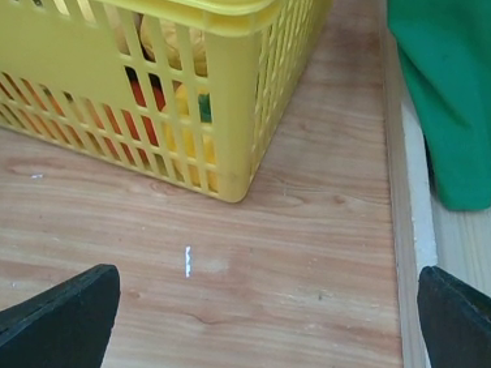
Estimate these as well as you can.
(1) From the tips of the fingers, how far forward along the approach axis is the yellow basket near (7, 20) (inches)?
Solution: Estimated 7.3 in.
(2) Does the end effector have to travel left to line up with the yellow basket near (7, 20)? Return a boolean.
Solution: true
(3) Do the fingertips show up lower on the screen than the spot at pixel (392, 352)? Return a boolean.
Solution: False.
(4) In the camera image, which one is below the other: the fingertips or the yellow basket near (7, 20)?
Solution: In the camera image, the fingertips are below the yellow basket near (7, 20).
